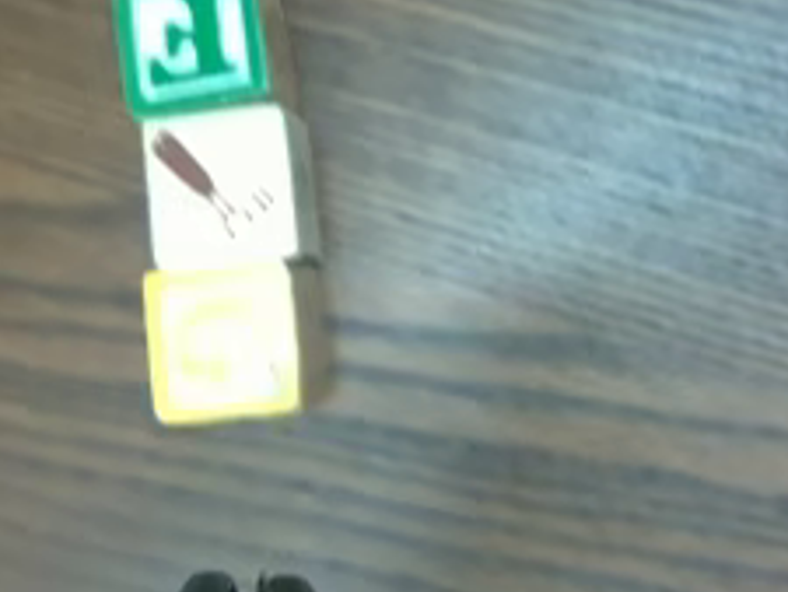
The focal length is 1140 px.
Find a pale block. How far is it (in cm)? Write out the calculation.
Pixel: (225, 155)
Opposite edges: (147, 196), (310, 178)
Size in pixels = √((310 − 147)² + (196 − 178)²) = 164 px
Actual size ≈ 3.3 cm
Depth = focal length × actual size ÷ size in pixels = 1140 × 3.3 ÷ 164 = 22.9 cm
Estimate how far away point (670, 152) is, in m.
0.23
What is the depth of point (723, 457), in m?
0.23
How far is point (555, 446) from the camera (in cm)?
23.5
